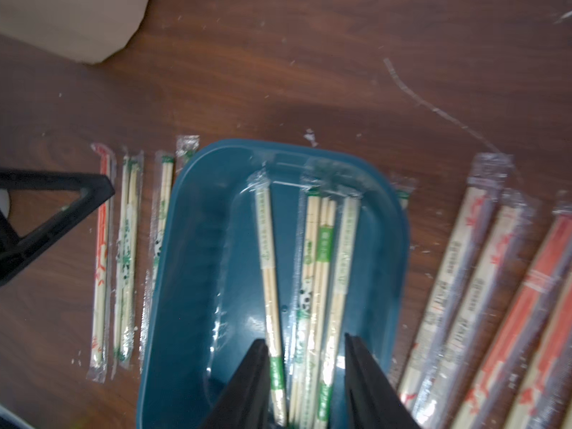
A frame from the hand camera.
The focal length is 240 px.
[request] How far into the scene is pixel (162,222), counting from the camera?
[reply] 0.266m
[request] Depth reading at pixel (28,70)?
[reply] 0.351m
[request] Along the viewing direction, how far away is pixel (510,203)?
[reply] 0.179m
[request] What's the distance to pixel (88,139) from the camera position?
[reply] 0.309m
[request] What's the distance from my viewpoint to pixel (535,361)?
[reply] 0.165m
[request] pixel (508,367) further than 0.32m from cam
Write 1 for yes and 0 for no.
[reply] 0
